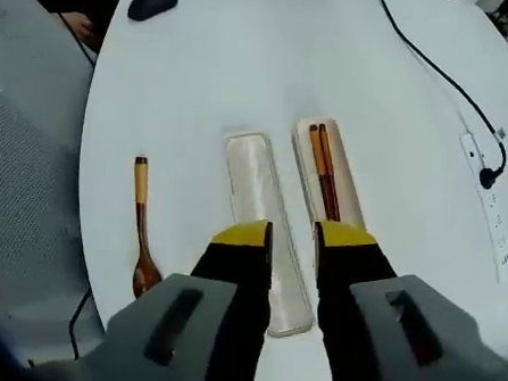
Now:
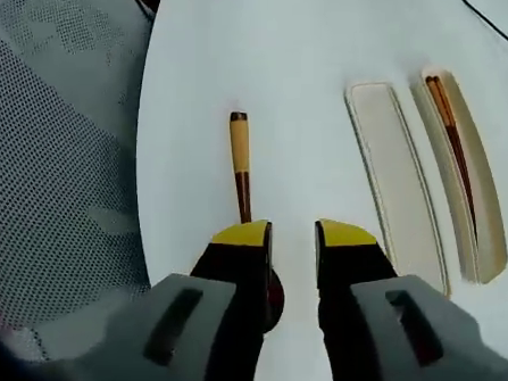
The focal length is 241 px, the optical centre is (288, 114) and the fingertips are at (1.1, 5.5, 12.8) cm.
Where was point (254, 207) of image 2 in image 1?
[149, 230]
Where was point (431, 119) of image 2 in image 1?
[307, 168]
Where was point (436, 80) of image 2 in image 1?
[322, 128]
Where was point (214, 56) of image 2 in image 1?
[132, 105]
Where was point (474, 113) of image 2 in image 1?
[367, 157]
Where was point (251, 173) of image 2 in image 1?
[148, 204]
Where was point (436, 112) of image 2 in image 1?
[313, 161]
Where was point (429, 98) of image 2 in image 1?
[307, 147]
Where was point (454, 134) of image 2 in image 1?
[329, 183]
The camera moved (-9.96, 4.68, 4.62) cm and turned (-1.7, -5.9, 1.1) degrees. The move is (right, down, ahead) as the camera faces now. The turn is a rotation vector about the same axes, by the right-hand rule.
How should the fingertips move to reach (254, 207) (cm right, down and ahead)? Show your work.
Match in image 1: (149, 230)
Lens distortion: too large to triangulate
Estimated depth ≈ 18.0 cm
Right of the camera ≈ -2.7 cm
Down from the camera ≈ 7.4 cm
Offset = (right, down, depth) - fingertips = (-2.7, 7.4, 18.0) - (1.1, 5.5, 12.8) = (-3.8, 1.9, 5.2) cm
Between the fingers? no
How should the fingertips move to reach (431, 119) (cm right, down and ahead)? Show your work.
Match in image 1: (307, 168)
Lens distortion: too large to triangulate
Estimated depth ≈ 21.6 cm
Right of the camera ≈ 14.6 cm
Down from the camera ≈ 0.6 cm
Offset = (right, down, depth) - fingertips = (14.6, 0.6, 21.6) - (1.1, 5.5, 12.8) = (13.5, -4.9, 8.8) cm
Between the fingers? no
